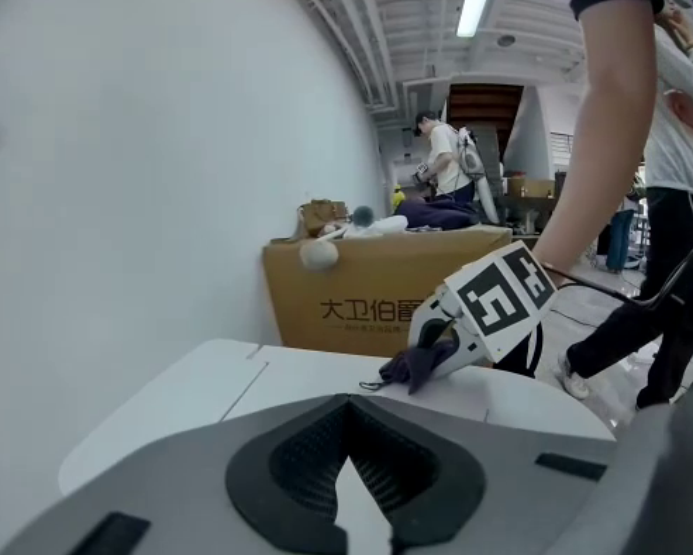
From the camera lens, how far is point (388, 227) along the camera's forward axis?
0.629m

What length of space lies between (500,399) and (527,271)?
0.169 meters

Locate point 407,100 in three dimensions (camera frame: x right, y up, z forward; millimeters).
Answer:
(810, 2419, 2395)

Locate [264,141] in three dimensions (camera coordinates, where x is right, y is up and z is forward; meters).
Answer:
(-0.328, 0.548, 0.752)

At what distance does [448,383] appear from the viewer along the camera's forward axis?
245 millimetres

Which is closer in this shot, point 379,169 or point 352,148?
point 352,148

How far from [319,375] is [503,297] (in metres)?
0.263

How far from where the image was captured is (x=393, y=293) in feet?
1.962

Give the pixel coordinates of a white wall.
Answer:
(107, 145)

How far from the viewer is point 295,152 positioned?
0.968m

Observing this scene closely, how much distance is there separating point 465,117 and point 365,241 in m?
3.628

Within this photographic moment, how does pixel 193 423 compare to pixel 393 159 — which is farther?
pixel 393 159

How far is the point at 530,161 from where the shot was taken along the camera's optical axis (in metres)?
2.242

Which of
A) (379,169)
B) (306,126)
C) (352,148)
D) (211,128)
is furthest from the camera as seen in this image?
(379,169)

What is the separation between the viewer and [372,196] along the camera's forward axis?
2432 mm

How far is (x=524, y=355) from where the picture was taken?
2.087 ft

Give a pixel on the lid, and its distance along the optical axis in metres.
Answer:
(251,373), 0.309 metres

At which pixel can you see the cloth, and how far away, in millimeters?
(413,361), 248 millimeters

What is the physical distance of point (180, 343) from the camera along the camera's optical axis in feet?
1.447

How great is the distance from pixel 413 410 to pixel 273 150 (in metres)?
1.006
